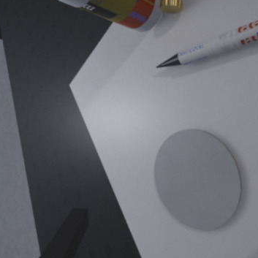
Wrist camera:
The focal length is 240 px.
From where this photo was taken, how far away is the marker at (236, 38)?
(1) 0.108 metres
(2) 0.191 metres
2
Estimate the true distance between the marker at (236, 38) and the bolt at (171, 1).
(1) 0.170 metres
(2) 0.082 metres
2
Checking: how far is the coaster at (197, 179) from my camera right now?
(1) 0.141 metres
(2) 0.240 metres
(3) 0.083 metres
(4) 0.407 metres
2
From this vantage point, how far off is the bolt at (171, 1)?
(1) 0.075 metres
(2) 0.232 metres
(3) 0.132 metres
2
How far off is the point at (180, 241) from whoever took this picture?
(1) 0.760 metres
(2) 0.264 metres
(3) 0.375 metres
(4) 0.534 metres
2
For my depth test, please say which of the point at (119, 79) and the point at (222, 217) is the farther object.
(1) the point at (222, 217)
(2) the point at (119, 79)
2
